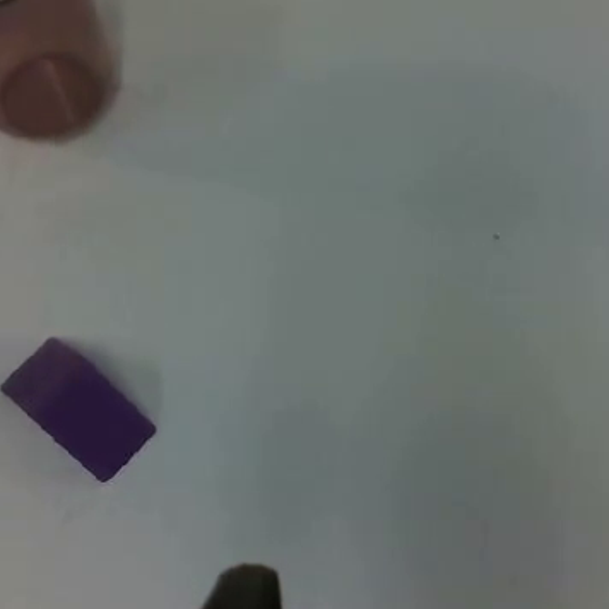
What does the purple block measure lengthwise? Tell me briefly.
close to 56 millimetres
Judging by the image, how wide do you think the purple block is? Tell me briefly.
The purple block: about 29 millimetres.
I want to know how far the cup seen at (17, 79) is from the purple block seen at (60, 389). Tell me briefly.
Close to 120 millimetres.
